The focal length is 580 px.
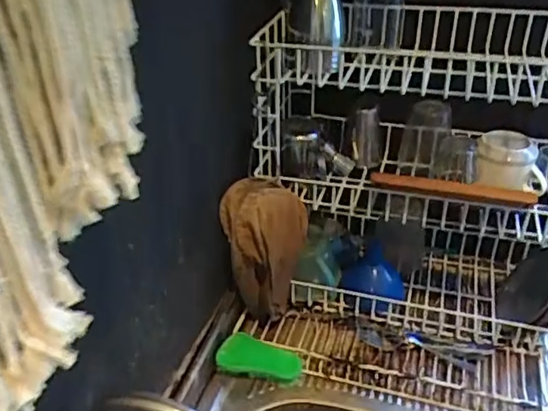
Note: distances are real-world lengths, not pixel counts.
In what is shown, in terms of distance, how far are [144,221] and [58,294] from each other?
8.29 inches

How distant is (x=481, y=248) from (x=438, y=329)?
0.212 metres

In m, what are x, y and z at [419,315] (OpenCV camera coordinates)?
(0.223, 0.170, 0.903)

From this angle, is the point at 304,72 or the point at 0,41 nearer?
the point at 0,41

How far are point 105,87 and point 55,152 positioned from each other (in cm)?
5.2

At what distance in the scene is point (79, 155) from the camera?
14.19 inches

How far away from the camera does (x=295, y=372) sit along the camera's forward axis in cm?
84.6

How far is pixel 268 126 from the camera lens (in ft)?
2.711

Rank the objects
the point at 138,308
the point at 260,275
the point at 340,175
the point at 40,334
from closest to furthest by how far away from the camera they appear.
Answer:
the point at 40,334 < the point at 138,308 < the point at 260,275 < the point at 340,175

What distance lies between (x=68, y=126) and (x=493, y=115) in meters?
0.688

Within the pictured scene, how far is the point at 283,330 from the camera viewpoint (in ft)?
3.005

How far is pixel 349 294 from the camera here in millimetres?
893

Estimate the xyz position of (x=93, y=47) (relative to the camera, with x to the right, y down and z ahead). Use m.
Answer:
(-0.110, -0.096, 0.345)

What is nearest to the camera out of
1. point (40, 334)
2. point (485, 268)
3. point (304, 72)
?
point (40, 334)

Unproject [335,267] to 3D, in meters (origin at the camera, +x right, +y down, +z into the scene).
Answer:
(0.099, 0.100, 0.932)

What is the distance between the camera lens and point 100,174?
14.57 inches

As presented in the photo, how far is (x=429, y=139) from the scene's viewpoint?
3.113 feet

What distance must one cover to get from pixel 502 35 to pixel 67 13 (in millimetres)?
713

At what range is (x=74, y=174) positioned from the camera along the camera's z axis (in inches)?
14.01

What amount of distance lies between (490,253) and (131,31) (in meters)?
0.834

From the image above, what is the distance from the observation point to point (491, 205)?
77.0cm

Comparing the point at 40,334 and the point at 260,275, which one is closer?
the point at 40,334
